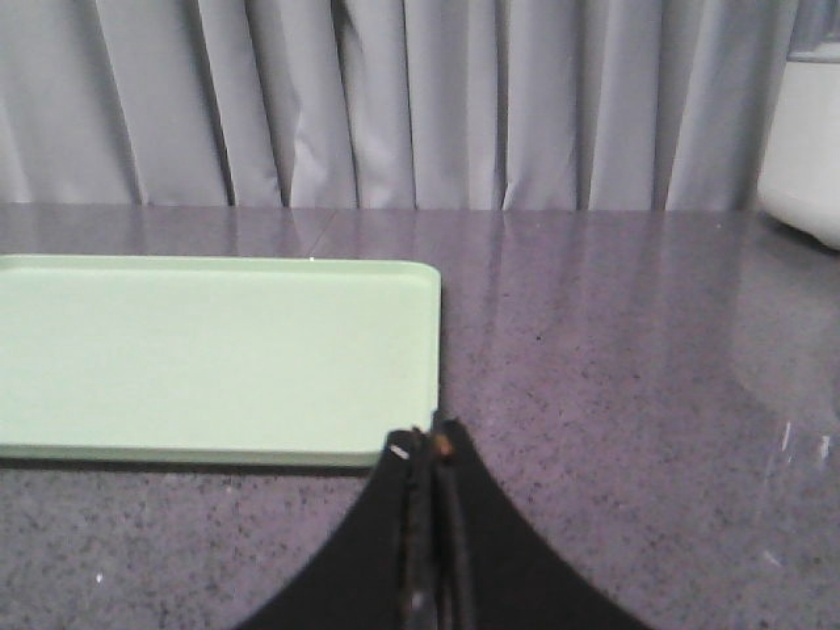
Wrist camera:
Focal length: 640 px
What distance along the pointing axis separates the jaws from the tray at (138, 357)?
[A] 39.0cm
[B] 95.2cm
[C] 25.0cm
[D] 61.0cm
C
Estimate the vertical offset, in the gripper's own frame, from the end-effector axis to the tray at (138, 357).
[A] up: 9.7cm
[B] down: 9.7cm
B
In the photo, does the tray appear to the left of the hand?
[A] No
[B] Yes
B
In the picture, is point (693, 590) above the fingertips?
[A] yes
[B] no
B
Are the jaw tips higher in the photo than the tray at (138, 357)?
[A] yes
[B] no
B
